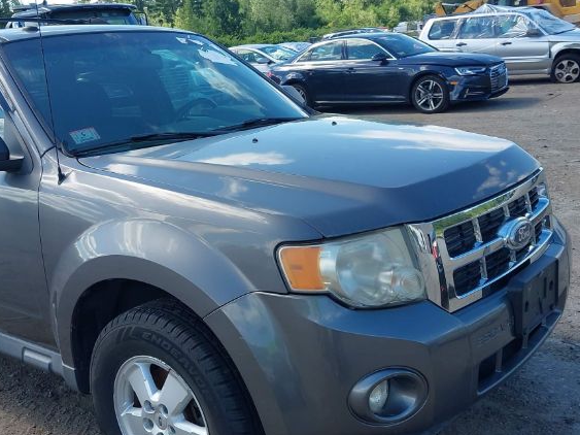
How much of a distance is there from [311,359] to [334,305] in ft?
0.58

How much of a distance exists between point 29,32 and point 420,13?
7766 centimetres

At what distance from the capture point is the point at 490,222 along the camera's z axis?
2.70 m

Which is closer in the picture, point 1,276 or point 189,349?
point 189,349

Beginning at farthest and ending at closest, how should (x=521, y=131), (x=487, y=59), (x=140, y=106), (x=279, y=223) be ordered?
(x=487, y=59)
(x=521, y=131)
(x=140, y=106)
(x=279, y=223)

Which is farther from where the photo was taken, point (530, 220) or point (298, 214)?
point (530, 220)

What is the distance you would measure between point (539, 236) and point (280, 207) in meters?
1.29

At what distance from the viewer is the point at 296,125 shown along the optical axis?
355 centimetres

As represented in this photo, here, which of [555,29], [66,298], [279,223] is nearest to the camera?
[279,223]

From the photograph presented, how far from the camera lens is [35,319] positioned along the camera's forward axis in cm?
311

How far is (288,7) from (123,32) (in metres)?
72.2

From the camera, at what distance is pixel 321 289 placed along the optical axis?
227 centimetres

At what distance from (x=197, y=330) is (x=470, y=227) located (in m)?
1.00

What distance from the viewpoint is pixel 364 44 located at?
15.2m

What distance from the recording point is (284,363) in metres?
2.25

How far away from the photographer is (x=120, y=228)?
2.63 metres

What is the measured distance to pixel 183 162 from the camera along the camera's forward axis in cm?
277

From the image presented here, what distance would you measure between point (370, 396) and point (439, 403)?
0.82ft

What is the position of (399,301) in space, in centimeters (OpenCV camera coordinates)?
(34, 27, 236)

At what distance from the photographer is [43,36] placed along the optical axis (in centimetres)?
347

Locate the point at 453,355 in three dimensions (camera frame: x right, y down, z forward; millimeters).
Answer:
(518, 437, 2363)

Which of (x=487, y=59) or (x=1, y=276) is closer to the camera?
(x=1, y=276)

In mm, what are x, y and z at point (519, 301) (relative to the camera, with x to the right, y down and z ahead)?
(807, 298, 2654)
